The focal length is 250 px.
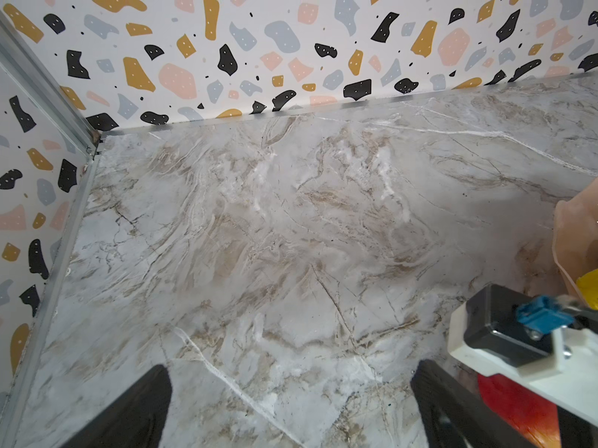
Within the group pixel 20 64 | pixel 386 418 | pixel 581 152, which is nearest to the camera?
pixel 386 418

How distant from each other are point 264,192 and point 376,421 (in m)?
0.299

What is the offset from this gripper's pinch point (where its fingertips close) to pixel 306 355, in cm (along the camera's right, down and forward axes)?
(1.2, 8.3, 18.2)

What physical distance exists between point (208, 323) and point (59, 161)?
39.1 cm

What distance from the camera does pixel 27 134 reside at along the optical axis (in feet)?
1.216

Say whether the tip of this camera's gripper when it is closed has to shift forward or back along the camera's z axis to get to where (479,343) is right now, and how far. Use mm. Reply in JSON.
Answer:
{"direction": "forward", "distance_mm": 47}

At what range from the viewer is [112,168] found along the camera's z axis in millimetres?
412

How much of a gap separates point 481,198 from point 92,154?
674mm

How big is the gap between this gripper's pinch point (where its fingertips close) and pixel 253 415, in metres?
0.204

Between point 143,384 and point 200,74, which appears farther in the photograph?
point 200,74

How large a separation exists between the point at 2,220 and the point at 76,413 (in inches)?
10.23

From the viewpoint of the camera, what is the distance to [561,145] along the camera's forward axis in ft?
1.425

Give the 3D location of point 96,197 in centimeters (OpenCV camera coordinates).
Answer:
(-31.7, -3.9, 38.3)

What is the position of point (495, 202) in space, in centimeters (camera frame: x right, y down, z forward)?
(28.6, -2.8, 37.8)

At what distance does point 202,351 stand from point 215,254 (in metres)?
0.114

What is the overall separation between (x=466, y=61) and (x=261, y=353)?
60.9cm

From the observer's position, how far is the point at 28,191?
0.359 meters

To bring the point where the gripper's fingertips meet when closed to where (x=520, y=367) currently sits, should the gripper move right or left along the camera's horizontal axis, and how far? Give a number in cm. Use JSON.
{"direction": "right", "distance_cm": 12.5}

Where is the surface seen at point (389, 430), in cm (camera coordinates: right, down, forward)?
(8.8, 19.0, 24.1)

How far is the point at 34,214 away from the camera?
1.188 feet

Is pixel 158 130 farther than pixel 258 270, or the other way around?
pixel 158 130

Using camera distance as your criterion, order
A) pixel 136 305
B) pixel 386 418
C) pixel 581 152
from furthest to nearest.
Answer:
pixel 581 152 > pixel 136 305 > pixel 386 418

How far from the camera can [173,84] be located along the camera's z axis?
1.447ft

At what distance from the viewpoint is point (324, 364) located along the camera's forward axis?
10.60 inches

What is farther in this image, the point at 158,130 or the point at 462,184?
the point at 158,130

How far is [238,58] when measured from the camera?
0.428 metres

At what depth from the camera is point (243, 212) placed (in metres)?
0.369
